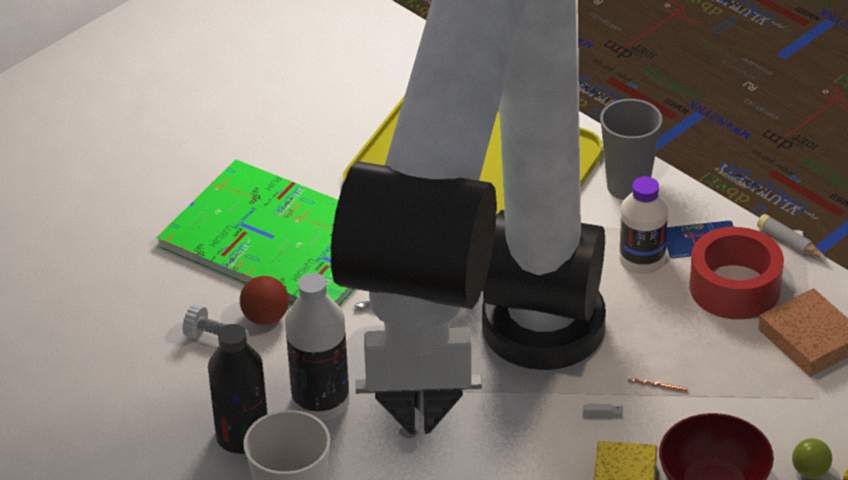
> Find the depth of the marker at 788,236.
About 2.86m from the camera.
> i need the depth for the bottle at 317,351
About 2.61m from the camera.
> Compute the depth of the box at 808,331 in camera coordinates.
Somewhere near 2.73m.
